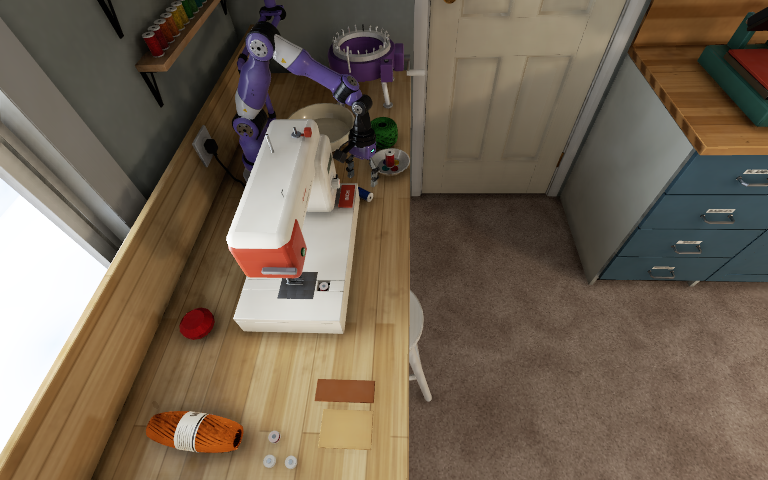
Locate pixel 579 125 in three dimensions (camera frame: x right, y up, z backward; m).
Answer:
(0.890, 0.521, -1.699)

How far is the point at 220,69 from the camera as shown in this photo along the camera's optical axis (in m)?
1.33

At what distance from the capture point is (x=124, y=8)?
87.9cm

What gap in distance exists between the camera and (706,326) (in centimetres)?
157.5

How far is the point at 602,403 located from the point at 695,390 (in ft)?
1.20

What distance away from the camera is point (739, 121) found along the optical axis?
110.7 cm

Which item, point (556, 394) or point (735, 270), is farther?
point (735, 270)

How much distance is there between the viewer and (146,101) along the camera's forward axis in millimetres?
955

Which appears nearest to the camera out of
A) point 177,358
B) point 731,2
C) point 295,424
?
point 295,424

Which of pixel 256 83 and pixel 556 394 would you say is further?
pixel 556 394

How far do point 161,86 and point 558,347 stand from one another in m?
1.67

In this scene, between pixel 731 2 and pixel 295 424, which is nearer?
pixel 295 424

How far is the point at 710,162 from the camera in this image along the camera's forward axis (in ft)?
3.64

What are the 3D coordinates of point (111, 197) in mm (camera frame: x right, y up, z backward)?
(-600, 94, -822)

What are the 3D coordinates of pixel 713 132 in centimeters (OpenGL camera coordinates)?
(95.5, 31.2, -108.3)

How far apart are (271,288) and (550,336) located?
1250 millimetres

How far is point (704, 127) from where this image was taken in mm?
1098

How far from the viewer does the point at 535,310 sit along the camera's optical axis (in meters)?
1.66

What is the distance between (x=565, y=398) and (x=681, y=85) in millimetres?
1170

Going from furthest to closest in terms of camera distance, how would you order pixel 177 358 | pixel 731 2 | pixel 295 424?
1. pixel 731 2
2. pixel 177 358
3. pixel 295 424

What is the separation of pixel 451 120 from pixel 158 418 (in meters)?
1.55

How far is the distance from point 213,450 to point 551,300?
1.47 metres

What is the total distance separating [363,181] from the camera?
112.9 cm
